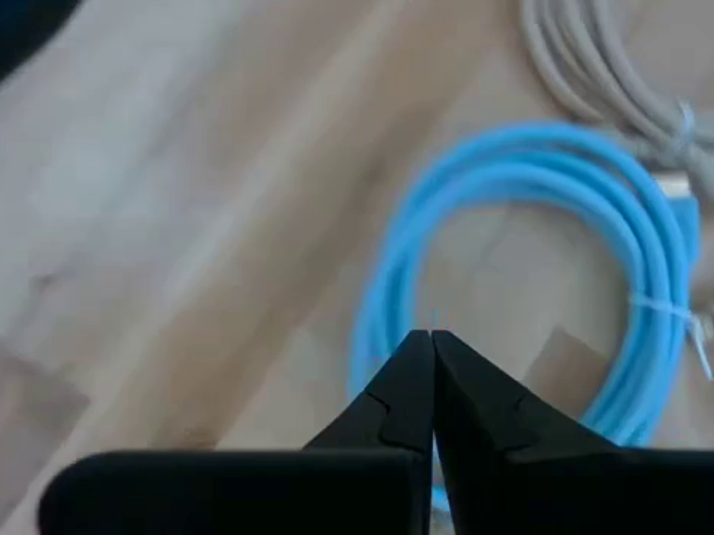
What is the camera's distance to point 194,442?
175mm

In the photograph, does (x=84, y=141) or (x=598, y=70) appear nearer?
(x=84, y=141)

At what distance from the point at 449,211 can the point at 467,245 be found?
1.5cm

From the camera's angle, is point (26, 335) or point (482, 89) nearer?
point (26, 335)

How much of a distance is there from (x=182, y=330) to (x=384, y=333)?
0.07 metres

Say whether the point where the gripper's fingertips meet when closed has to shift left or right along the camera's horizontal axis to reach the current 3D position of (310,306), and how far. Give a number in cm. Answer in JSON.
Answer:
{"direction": "left", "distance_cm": 3.4}

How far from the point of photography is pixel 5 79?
167 mm

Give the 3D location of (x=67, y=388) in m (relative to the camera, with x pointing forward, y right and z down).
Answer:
(0.169, -0.098, 0.041)

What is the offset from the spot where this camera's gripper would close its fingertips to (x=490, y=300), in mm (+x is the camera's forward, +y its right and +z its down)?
(82, 36, -7)

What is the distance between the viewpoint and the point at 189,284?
175mm

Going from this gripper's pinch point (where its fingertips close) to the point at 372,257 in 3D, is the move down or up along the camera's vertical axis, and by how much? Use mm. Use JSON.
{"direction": "up", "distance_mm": 24}

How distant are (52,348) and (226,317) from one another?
57 millimetres

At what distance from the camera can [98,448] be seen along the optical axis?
0.17m

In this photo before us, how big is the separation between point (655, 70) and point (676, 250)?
8.3 centimetres

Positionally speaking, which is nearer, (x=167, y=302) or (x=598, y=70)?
(x=167, y=302)

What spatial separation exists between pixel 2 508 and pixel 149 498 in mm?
177

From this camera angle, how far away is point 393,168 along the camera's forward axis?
185 mm

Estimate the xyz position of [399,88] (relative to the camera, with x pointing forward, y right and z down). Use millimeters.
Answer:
(185, 17, -69)

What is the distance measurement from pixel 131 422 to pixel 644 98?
23.9 cm

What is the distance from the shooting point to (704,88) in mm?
205

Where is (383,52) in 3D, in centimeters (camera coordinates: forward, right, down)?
(18.4, 1.0, -8.2)

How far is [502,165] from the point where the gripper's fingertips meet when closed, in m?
0.09

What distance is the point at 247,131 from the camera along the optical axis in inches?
6.99

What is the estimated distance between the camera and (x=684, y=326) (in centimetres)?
18.3

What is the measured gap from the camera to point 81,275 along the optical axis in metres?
0.17
